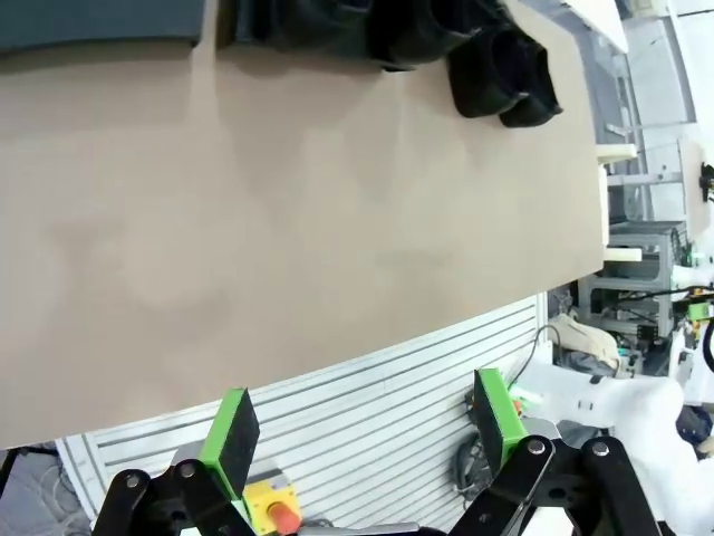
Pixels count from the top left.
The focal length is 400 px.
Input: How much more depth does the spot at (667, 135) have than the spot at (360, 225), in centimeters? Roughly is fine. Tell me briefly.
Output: 257 centimetres.
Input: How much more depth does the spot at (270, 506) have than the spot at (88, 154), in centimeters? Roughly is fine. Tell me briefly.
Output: 21 centimetres.
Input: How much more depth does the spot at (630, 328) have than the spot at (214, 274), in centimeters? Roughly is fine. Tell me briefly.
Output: 190 centimetres.
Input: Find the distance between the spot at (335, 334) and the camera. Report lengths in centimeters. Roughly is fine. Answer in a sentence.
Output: Its depth is about 46 centimetres.
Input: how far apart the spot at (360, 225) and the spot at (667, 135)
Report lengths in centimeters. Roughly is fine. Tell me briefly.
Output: Around 422 centimetres.
